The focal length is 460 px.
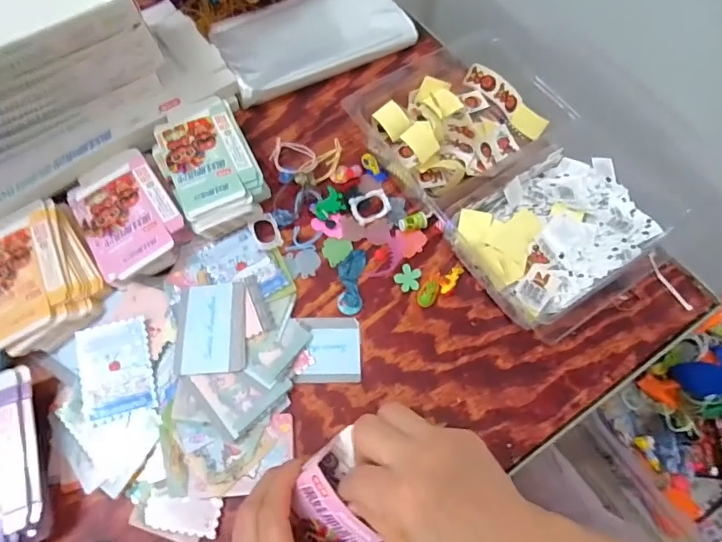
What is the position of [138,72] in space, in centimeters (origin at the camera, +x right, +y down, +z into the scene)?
(-24.5, -21.9, 48.6)

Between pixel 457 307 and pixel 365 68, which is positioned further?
pixel 365 68

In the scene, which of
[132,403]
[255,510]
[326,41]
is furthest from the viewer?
[326,41]

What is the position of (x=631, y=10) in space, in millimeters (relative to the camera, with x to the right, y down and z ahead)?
(456, -443, 786)

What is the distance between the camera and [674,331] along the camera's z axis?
18.24 inches

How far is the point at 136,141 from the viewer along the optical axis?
20.32 inches

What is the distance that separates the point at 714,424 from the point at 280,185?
695 mm

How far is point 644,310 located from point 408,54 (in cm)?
41.5

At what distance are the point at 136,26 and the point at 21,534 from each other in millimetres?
466

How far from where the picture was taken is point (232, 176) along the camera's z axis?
0.480m

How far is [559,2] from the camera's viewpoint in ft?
2.933

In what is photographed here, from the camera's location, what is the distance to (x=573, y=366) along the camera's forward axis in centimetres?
45.0

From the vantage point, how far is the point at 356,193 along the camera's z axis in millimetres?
511

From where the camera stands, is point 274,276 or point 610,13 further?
point 610,13

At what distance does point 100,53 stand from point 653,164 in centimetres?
93.4

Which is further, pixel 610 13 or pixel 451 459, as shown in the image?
pixel 610 13

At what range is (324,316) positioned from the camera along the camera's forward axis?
1.526ft

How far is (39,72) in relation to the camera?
0.424m

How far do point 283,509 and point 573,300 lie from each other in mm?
311

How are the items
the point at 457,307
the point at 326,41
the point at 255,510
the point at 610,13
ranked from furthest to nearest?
the point at 610,13 > the point at 326,41 > the point at 457,307 > the point at 255,510

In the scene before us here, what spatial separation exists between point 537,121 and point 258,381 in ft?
1.377

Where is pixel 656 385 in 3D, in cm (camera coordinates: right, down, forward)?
(44.6, 17.1, 72.9)

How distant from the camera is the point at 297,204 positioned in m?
0.509
